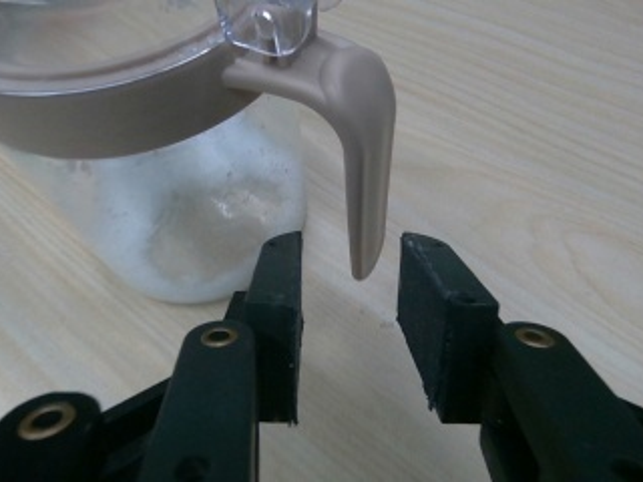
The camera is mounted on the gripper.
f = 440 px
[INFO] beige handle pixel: (362, 151)
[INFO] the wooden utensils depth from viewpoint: Not in view.
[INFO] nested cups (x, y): No nested cups visible.
